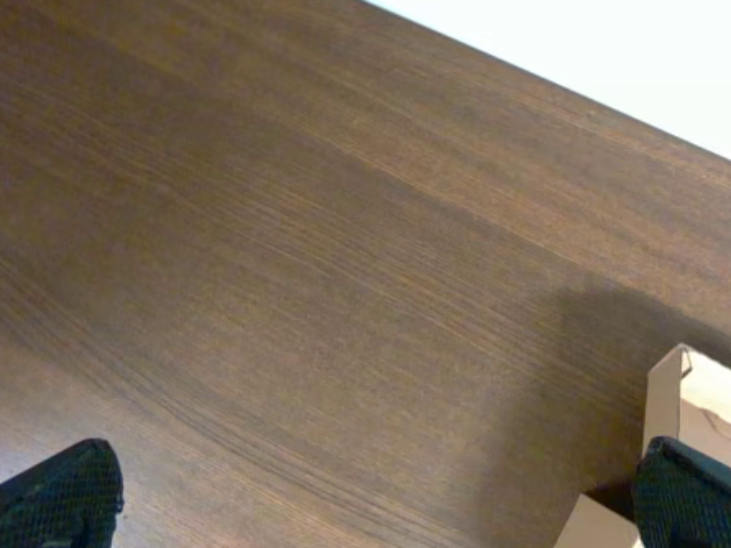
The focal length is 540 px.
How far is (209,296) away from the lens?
462 mm

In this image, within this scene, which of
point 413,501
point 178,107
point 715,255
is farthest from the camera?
point 178,107

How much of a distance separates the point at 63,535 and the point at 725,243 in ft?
1.701

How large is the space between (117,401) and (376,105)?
1.118 ft

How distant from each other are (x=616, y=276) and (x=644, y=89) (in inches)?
6.32

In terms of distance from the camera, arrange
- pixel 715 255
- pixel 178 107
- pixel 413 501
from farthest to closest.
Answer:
1. pixel 178 107
2. pixel 715 255
3. pixel 413 501

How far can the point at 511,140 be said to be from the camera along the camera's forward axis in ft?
1.567

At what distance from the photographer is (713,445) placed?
14.85 inches

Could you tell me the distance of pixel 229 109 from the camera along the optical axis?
19.56 inches

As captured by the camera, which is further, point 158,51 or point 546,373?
point 158,51

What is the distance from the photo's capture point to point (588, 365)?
17.12 inches

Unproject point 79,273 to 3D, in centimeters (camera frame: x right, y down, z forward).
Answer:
(-24.8, -0.1, 47.2)

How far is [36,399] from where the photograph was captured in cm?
45.2

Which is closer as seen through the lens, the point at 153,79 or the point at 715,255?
the point at 715,255

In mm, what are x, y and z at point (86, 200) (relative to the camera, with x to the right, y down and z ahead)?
(-249, -66, 485)

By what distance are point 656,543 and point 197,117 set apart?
495 mm

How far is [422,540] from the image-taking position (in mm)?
414

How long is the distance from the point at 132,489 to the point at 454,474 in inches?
10.19

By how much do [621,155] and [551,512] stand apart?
1.028ft

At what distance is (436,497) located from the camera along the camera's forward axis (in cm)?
42.0

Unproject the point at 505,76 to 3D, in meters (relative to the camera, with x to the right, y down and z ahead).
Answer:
(0.130, -0.184, 0.491)

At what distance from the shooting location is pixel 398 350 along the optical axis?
0.445 metres

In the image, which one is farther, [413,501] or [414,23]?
[414,23]
